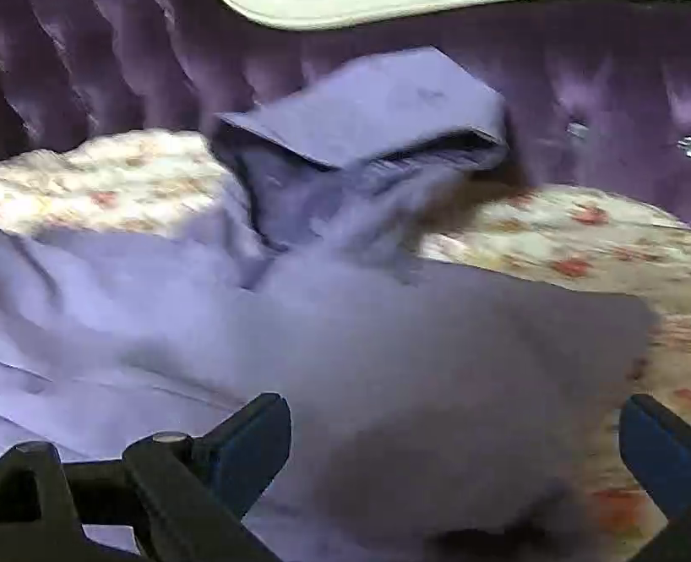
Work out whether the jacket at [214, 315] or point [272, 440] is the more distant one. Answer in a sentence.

Of the jacket at [214, 315] and point [272, 440], the one farther from the camera is the jacket at [214, 315].

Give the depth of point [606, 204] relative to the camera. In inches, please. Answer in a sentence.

The estimated depth of point [606, 204] from the camera is 16.9 in.

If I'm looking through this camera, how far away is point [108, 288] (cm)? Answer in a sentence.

The distance from the camera to point [108, 288] is 34.4 cm.

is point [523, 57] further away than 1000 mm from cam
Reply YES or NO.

NO.

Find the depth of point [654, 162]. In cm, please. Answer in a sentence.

The depth of point [654, 162] is 42.0 cm.

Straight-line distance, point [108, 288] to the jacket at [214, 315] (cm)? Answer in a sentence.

The jacket at [214, 315] lies at a distance from point [108, 288] of about 7.2 cm.

